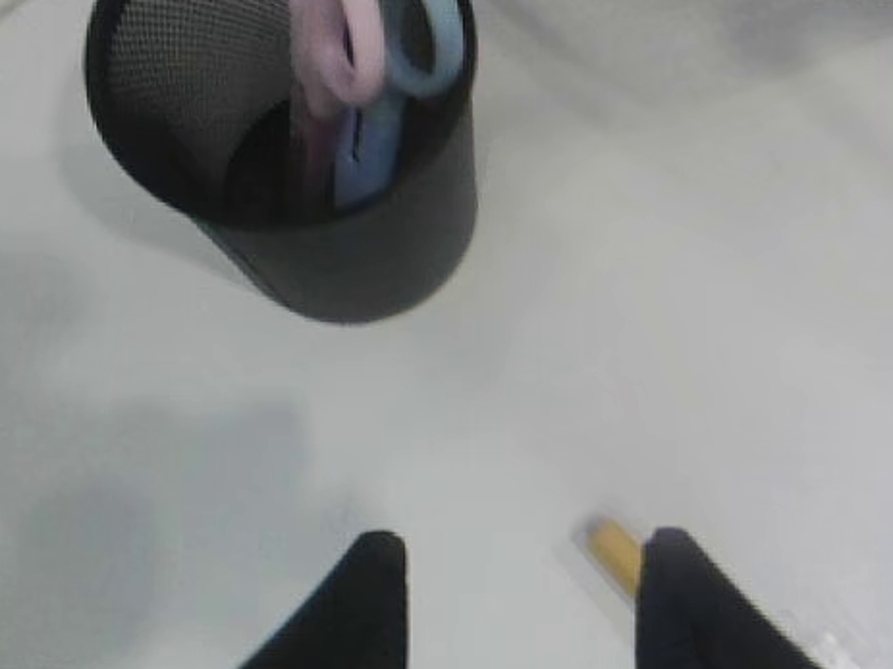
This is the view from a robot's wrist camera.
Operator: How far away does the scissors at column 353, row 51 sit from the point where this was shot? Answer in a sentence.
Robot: From the viewpoint of this photo, the scissors at column 353, row 51 is 20.3 cm away.
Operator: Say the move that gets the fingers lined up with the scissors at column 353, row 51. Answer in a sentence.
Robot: To aim the arm at the scissors at column 353, row 51, jog it 3.6 cm left and 5.9 cm up.
